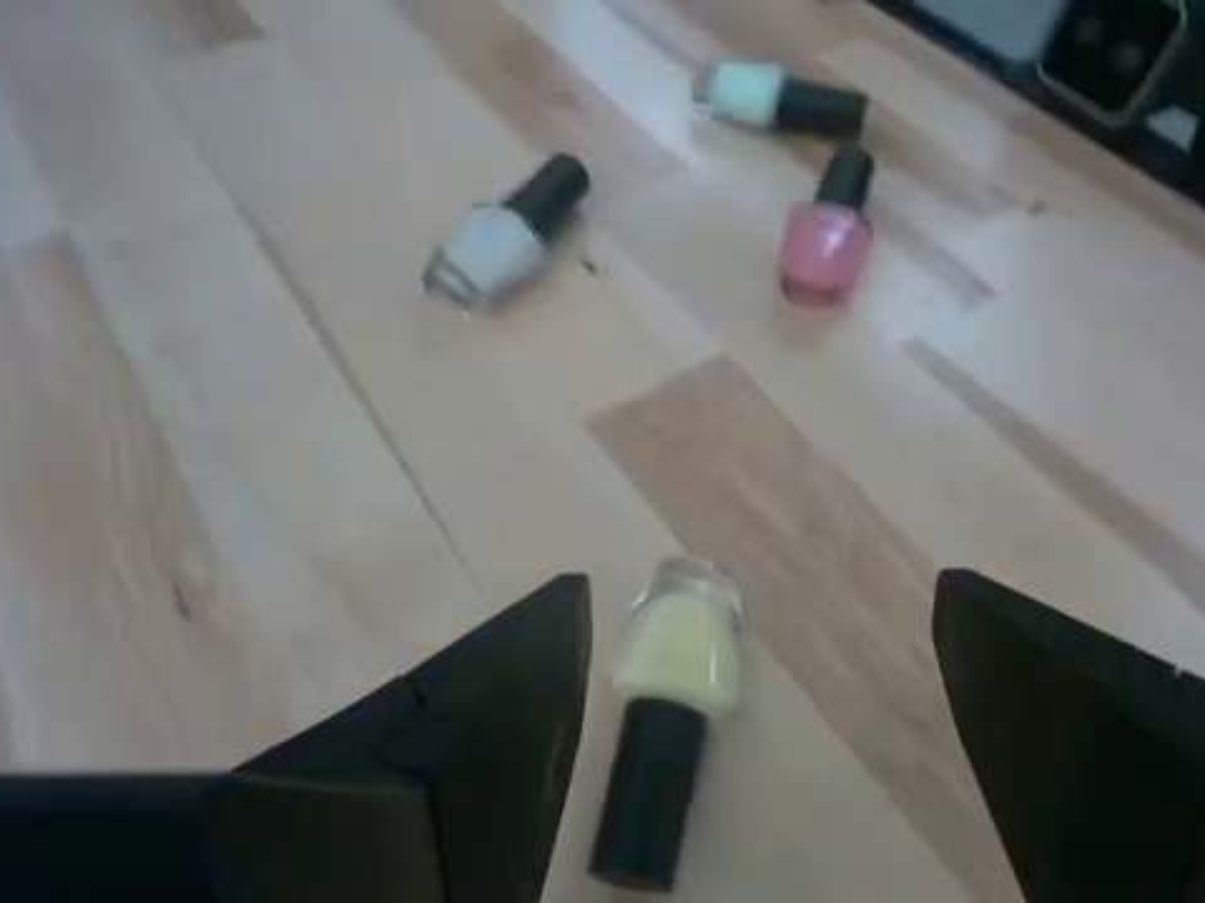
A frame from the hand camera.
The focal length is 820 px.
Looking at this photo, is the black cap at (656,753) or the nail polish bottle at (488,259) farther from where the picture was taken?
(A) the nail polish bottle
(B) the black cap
A

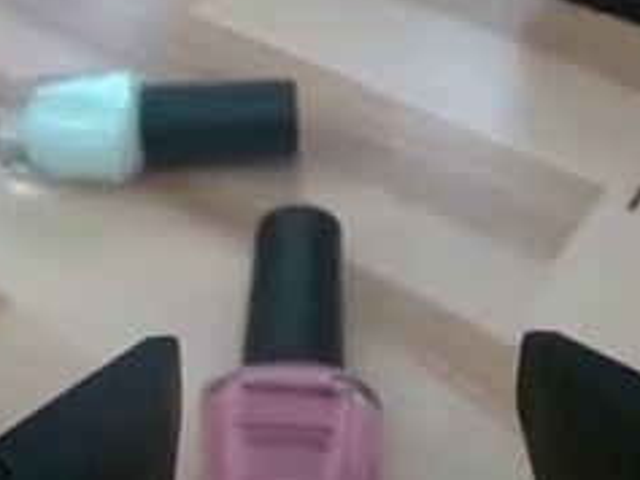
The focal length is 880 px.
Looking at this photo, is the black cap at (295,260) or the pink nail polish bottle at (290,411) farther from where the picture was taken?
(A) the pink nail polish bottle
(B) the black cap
B

